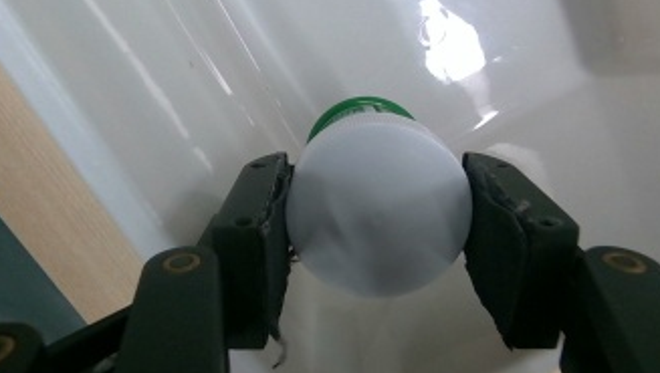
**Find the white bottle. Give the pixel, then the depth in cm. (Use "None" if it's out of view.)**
<378, 216>, 9.0cm

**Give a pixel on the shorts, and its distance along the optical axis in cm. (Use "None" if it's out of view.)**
None

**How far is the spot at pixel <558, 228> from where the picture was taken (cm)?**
Around 7.0cm.

